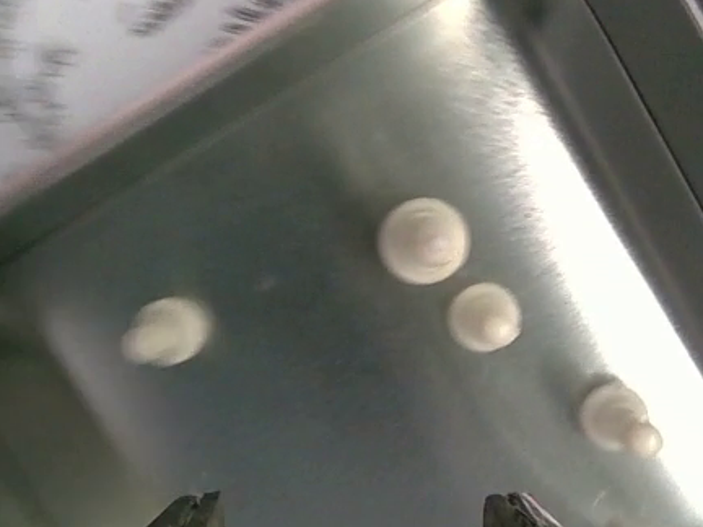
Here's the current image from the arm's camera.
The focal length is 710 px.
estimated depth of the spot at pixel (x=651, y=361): 6.7 inches.
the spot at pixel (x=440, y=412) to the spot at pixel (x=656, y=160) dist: 3.1 inches.
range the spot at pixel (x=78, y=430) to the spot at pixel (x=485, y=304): 4.2 inches.
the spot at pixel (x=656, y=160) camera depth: 6.6 inches.
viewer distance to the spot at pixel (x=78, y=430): 7.0 inches.
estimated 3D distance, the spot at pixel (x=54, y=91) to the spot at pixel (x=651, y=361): 6.4 inches.
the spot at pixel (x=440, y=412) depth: 6.8 inches.
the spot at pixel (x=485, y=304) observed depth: 6.6 inches.
